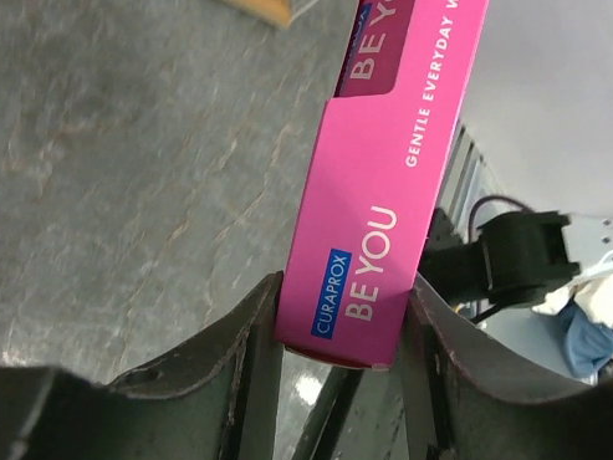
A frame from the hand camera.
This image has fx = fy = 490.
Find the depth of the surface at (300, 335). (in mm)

Roughly 126 mm.

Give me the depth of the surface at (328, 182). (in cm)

It's about 12.2 cm away.

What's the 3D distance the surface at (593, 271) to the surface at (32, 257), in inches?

Approximately 16.7 in.

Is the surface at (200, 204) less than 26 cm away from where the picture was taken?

No

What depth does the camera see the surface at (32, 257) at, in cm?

The depth is 26.0 cm.

